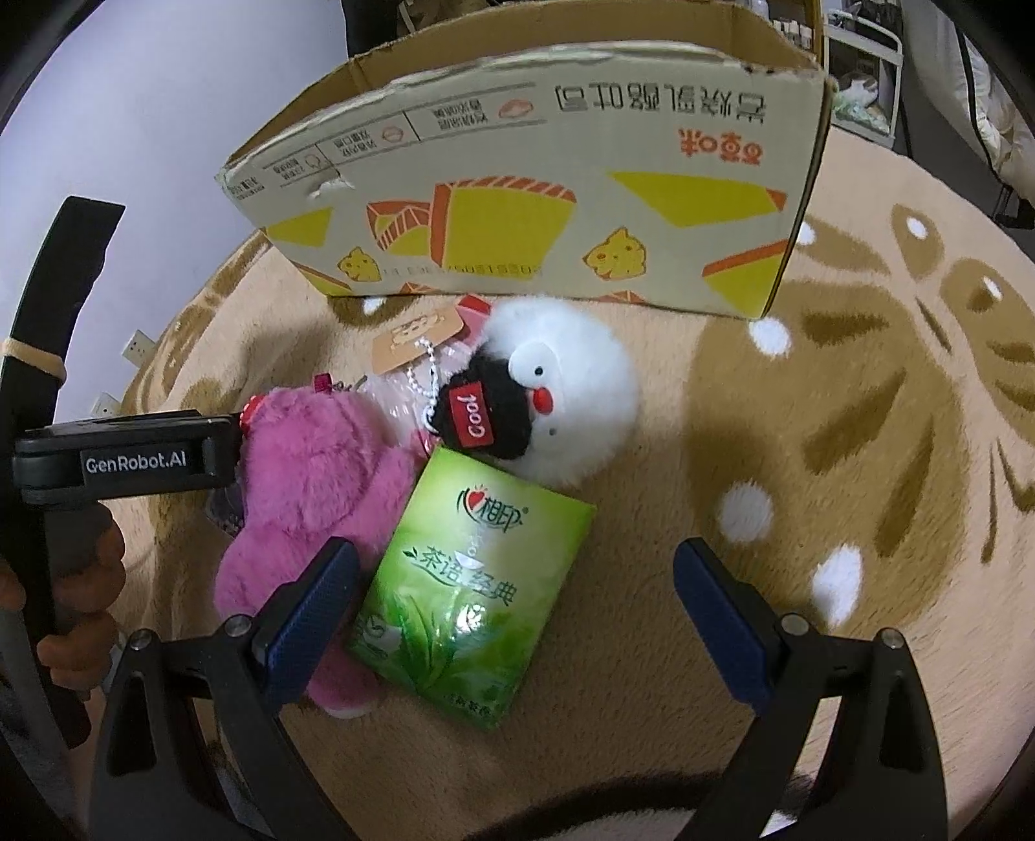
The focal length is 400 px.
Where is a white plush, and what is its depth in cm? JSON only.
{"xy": [558, 349], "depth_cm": 11.2}
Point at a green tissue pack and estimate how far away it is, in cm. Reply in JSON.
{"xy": [469, 579], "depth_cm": 10.3}
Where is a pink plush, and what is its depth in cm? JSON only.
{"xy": [321, 474], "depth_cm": 10.6}
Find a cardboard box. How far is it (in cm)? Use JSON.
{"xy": [609, 150], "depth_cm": 9.4}
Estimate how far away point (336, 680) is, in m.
0.10
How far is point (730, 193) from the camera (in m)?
0.09
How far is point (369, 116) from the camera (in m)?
0.09
